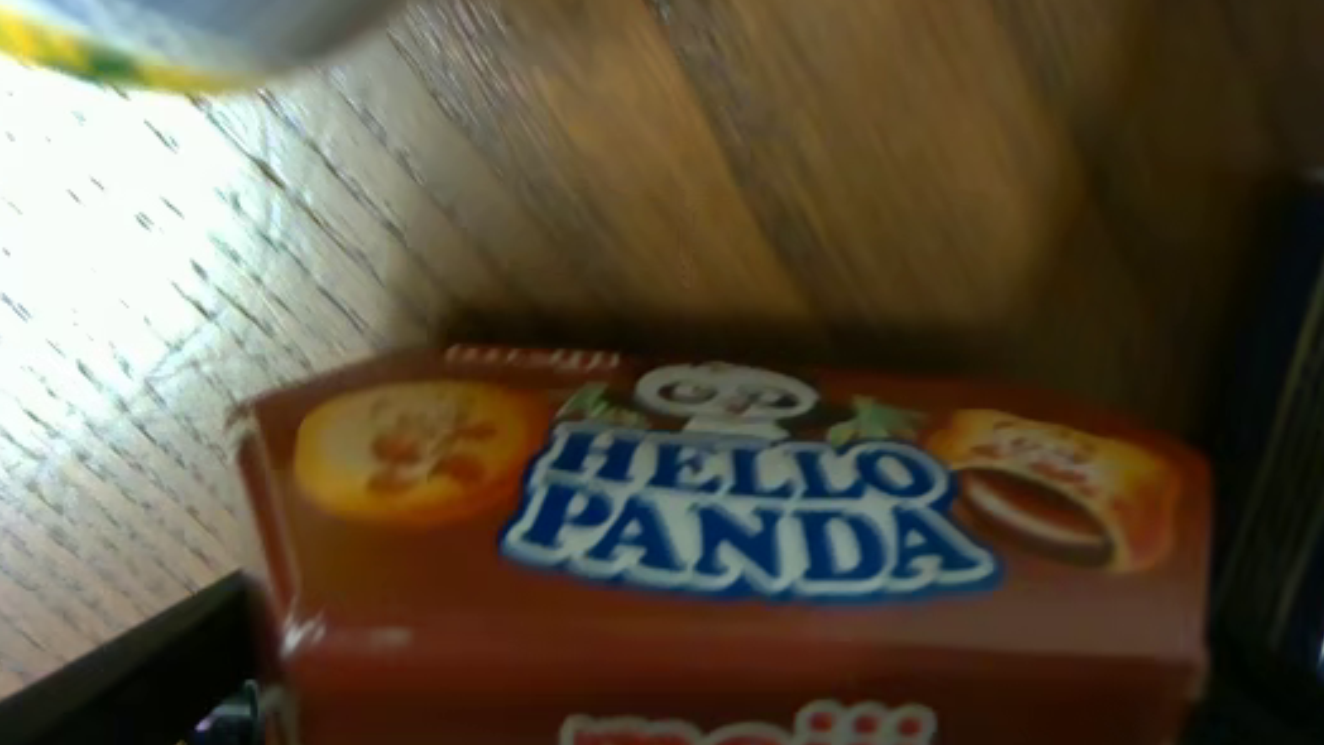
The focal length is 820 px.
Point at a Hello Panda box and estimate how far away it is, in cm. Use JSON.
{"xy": [627, 566], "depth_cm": 5.7}
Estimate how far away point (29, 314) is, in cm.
8.2
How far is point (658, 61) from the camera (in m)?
0.077
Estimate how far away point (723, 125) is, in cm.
7.9
